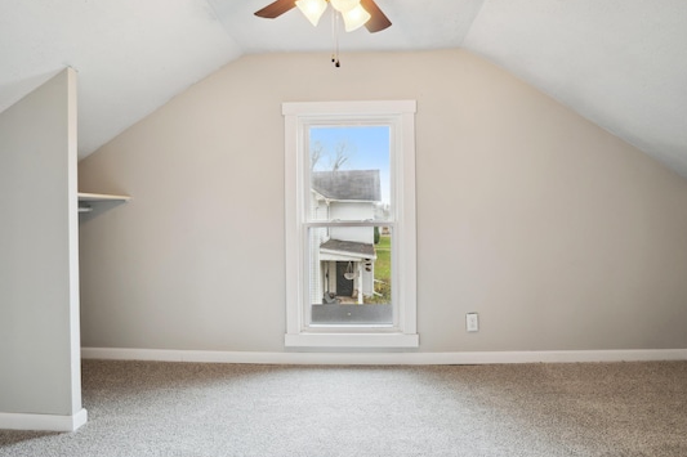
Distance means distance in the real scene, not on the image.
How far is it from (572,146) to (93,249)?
3.62 m

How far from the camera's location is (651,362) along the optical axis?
124 inches

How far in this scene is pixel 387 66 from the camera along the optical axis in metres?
3.17

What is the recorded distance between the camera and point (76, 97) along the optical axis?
7.91 ft

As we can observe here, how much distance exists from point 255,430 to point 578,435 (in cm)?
161

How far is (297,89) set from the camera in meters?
3.22

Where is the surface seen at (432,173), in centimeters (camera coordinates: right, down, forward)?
(65, -40, 318)

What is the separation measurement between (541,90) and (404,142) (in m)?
1.05

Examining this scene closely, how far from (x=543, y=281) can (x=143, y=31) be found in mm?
3037

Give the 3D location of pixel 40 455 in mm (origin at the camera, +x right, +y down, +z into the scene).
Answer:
(-1427, 1068, 2135)

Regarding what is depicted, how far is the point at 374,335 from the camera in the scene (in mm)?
3232

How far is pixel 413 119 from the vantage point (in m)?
3.16

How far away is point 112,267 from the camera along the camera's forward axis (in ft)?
11.0

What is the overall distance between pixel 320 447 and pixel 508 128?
2.42 m

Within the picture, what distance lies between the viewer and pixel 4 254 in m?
2.33

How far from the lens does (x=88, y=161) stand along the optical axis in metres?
3.33

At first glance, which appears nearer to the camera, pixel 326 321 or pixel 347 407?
pixel 347 407

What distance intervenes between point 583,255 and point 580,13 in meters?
1.73

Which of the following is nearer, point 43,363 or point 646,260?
point 43,363

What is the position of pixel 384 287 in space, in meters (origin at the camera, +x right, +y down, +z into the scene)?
(0.31, 0.45, 3.36)

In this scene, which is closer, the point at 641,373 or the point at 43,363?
the point at 43,363
